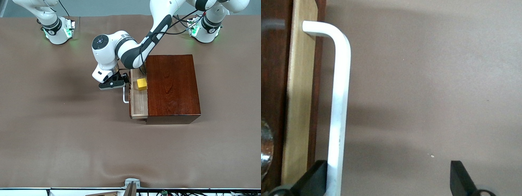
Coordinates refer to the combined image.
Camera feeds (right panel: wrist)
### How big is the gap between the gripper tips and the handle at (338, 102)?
about 0.071 meters

